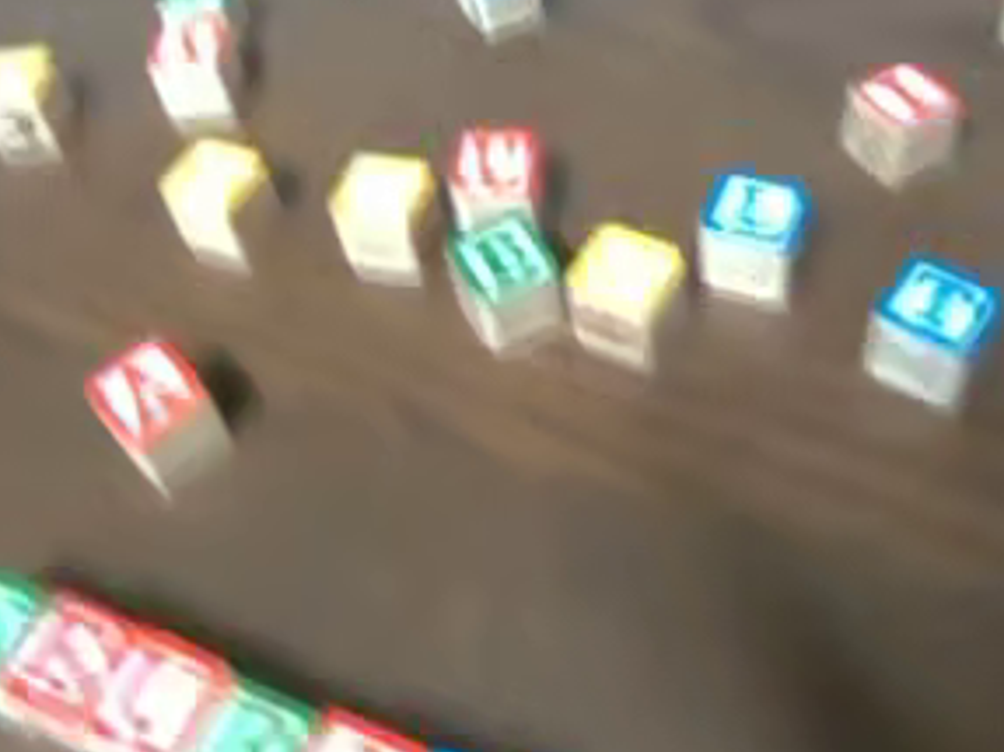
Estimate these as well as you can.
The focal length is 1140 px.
gripper aperture needed for the soccer-ball block located at <900, 110>? Reply in plain English. -> The soccer-ball block located at <900, 110> measures 4.4 cm across.
what is distance of the soccer-ball block located at <900, 110> to the camera
Reply in plain English. -> From the lens, the soccer-ball block located at <900, 110> is about 41.0 cm away.
